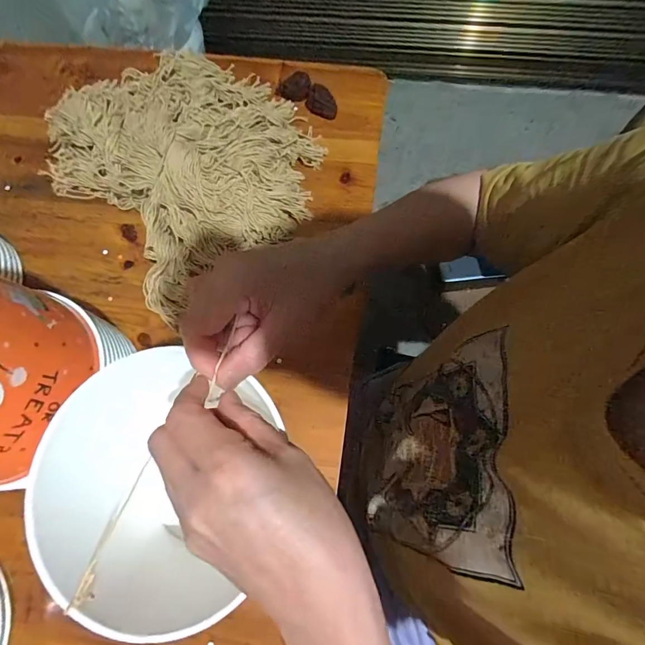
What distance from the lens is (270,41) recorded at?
144.1 centimetres

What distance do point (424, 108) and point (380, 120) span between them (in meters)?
0.965

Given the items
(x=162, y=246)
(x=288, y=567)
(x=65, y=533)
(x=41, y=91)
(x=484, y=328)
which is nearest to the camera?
(x=288, y=567)

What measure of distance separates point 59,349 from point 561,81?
5.313ft

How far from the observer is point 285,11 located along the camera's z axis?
1.297 metres

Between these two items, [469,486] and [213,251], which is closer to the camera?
[469,486]

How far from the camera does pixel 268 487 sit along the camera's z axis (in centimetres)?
17.3

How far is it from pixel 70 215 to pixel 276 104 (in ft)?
0.956

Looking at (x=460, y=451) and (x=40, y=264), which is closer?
(x=460, y=451)

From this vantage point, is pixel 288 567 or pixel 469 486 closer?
pixel 288 567

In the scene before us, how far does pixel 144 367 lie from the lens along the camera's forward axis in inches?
11.92

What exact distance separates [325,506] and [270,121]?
0.426 m

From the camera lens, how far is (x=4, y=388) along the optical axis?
0.235 meters

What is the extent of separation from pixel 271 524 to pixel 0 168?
57.2 cm

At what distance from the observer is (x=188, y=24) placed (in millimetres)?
1051

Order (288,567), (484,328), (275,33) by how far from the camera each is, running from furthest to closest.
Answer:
(275,33)
(484,328)
(288,567)

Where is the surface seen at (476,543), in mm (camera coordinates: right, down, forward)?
(96, 138, 234)

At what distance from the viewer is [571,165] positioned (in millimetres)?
266

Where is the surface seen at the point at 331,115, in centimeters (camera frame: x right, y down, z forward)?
(1.2, -26.4, 48.3)

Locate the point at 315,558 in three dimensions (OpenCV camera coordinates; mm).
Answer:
(-3, 105, 168)

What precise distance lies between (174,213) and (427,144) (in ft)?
3.796

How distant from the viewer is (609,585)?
17.0 centimetres

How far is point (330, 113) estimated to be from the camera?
0.479 metres
